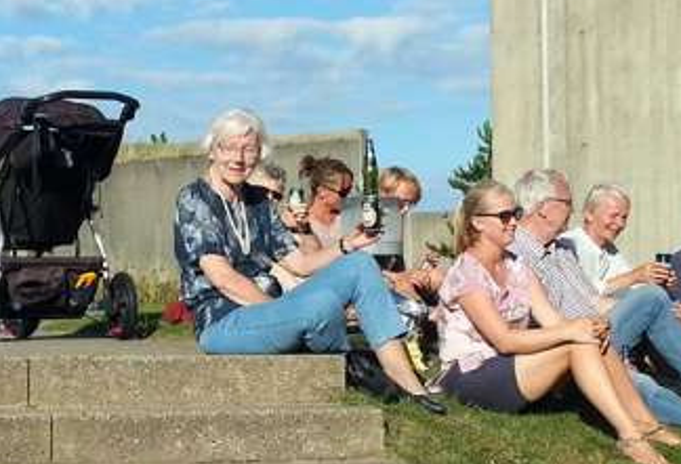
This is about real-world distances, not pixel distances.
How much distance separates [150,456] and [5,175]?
11.3 feet

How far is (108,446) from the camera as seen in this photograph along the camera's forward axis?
6.03 metres

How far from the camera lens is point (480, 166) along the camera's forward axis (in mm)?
33176

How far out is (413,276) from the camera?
8409 mm

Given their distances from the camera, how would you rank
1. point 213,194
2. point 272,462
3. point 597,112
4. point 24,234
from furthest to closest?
point 597,112, point 24,234, point 213,194, point 272,462

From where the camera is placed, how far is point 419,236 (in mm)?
12711

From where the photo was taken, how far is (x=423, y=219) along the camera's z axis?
41.8ft

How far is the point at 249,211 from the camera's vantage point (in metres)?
7.70

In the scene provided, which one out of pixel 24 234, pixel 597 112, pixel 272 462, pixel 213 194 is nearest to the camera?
pixel 272 462

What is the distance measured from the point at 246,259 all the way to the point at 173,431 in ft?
5.29

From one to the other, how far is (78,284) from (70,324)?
174 centimetres

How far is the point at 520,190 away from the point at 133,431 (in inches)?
109

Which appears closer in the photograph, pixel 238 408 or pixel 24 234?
pixel 238 408

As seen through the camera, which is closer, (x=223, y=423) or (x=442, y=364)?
(x=223, y=423)

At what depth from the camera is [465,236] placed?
24.4ft

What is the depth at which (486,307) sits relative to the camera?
7105 mm

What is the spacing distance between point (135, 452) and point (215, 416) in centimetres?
32

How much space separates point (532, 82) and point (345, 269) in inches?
205

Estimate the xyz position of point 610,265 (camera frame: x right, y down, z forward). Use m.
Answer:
(1.41, 0.18, 8.81)

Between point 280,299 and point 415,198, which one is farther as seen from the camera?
point 415,198

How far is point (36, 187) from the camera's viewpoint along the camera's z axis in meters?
9.12

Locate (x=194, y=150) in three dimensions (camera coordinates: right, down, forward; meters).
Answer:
(-1.81, -1.01, 20.84)

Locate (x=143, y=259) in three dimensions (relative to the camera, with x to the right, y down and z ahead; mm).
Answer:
(-2174, 301, 18510)
